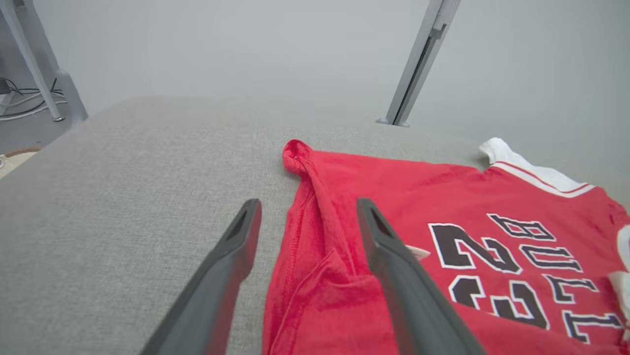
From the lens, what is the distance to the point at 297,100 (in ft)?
2.337

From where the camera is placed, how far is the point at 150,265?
0.169 m

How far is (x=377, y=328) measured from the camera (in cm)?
15.1

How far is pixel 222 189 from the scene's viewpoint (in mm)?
230

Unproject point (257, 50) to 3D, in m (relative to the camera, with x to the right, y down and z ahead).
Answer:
(-0.151, -0.366, 0.623)

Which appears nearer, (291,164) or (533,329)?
(533,329)

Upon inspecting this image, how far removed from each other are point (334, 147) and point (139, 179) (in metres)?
0.221

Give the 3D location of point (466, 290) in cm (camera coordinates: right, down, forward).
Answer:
(11.9, 7.9, 18.6)

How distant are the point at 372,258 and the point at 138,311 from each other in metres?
0.156

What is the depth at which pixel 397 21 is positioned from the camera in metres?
0.575

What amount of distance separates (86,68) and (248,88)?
0.467m

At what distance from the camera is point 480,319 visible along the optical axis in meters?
0.164

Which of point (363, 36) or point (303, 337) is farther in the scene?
point (363, 36)

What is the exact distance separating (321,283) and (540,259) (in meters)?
0.220

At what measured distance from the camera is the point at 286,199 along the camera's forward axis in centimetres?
23.2

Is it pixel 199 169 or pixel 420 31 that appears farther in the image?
pixel 420 31

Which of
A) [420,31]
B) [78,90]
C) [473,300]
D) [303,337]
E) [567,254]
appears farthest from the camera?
[78,90]

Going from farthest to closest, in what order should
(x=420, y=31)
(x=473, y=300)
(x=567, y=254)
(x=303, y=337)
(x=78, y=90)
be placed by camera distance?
(x=78, y=90)
(x=420, y=31)
(x=567, y=254)
(x=473, y=300)
(x=303, y=337)

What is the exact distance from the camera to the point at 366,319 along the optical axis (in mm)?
154

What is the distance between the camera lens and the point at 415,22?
575 mm

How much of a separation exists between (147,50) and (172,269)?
71.8 centimetres

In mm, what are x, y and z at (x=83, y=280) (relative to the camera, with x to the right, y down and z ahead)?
(-157, 61, 155)

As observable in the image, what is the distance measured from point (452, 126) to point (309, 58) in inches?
18.95
